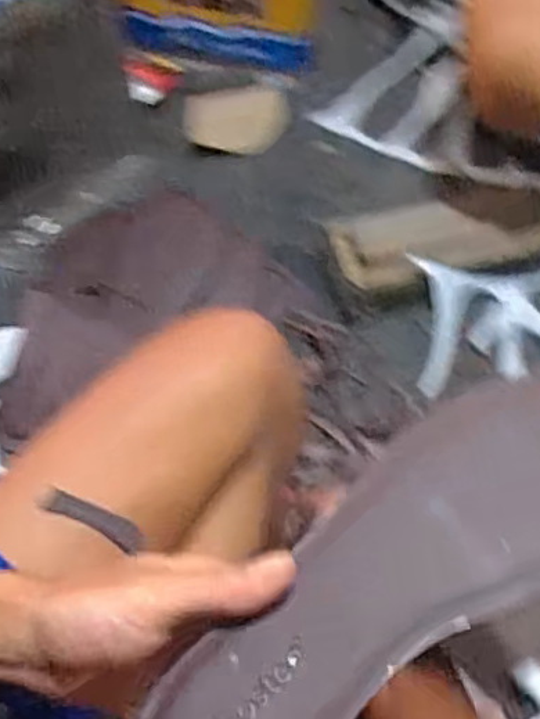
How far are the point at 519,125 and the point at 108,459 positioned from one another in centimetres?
65.4

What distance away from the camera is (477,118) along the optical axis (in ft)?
3.039

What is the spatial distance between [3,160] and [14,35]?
0.153 m

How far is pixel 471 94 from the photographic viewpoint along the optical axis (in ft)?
3.010

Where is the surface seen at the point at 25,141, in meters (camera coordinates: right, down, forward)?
(-0.255, -0.227, 0.885)

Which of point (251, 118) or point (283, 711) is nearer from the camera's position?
point (283, 711)

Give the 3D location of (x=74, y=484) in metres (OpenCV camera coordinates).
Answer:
(-0.119, 0.076, 0.502)

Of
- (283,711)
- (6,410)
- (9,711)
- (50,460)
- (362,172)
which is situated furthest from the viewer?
(362,172)

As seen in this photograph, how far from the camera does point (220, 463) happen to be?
20.03 inches

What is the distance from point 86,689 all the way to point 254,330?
24.1cm

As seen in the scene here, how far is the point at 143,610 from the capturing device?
1.073 feet

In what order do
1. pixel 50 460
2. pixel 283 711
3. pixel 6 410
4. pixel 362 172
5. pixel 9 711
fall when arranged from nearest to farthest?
pixel 283 711 < pixel 9 711 < pixel 50 460 < pixel 6 410 < pixel 362 172

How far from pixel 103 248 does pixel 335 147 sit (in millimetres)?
295

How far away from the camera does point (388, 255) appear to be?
78.5cm

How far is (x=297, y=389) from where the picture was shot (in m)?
0.515

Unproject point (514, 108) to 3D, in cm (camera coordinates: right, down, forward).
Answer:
(27.4, -28.0, 91.1)

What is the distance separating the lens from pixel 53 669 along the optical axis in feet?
1.162

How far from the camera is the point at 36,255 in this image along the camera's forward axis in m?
0.873

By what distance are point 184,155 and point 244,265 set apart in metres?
0.191

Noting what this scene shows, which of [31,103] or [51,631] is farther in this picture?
[31,103]

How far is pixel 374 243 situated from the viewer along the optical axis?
0.790 metres

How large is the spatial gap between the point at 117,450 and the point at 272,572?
0.201 metres

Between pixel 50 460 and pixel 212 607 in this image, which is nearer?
pixel 212 607
